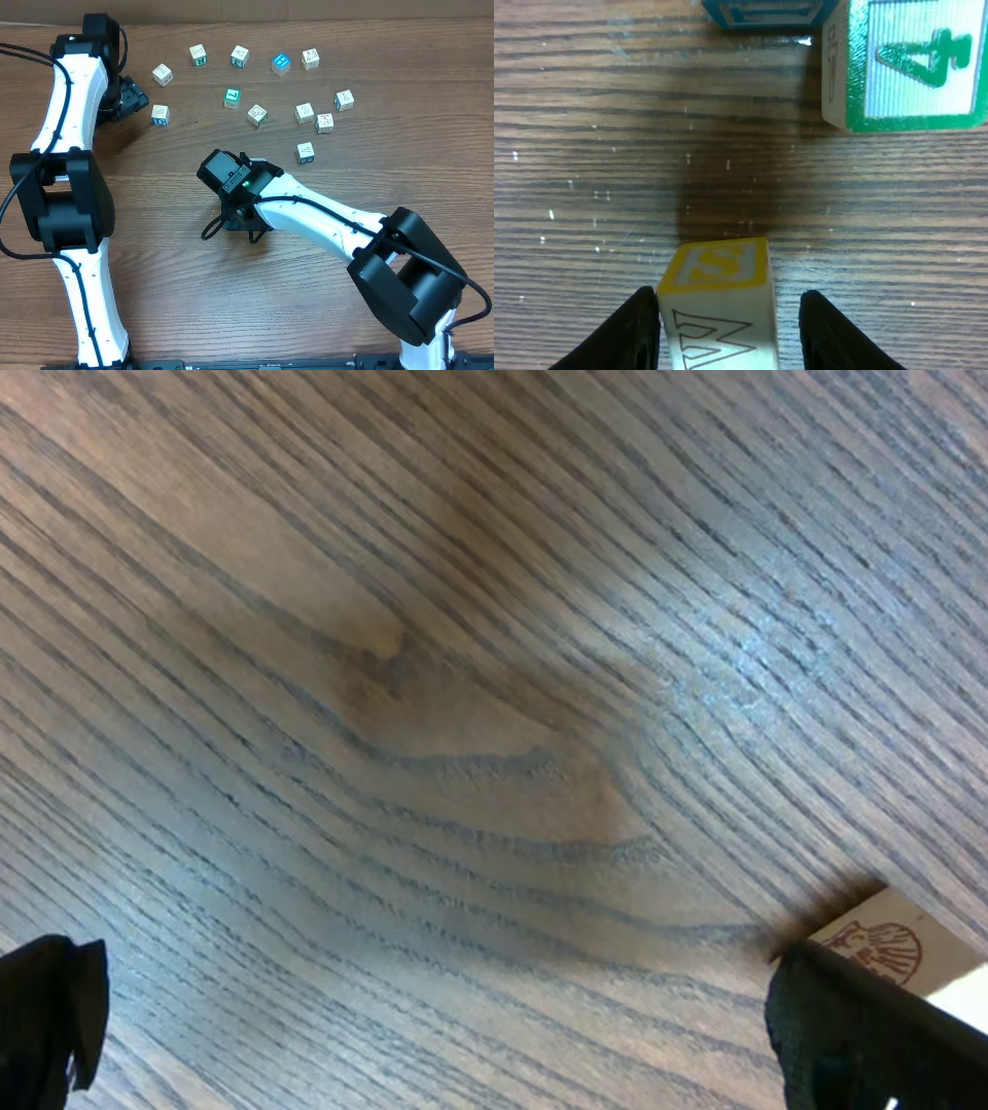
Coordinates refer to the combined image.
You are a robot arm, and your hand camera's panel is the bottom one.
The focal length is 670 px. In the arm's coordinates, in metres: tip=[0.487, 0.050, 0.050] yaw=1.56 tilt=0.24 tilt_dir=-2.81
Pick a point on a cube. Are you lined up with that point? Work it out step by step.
Cube: pixel (909, 956)
Spot straight below the gripper: (428, 840)
Error right in the picture ~ 0.095 m
Error up in the picture ~ -0.015 m
Picture right, in the arm's axes = (cos(yaw), sin(yaw)) = (cos(1.56), sin(1.56)) = (0.011, 1.000)
Picture up, in the arm's axes = (-sin(yaw), cos(yaw)) = (-1.000, 0.011)
Move = error right * picture right + error up * picture up = 0.095 * (0.011, 1.000) + (-0.015) * (-1.000, 0.011) = (0.016, 0.095) m
Target = tip + move = (0.487, 0.050) + (0.016, 0.095) = (0.503, 0.145) m
Distance to move = sqrt(0.016**2 + 0.095**2) = 0.096 m
Lined up (within 0.02 m)? 0.096 >= 0.02, so no
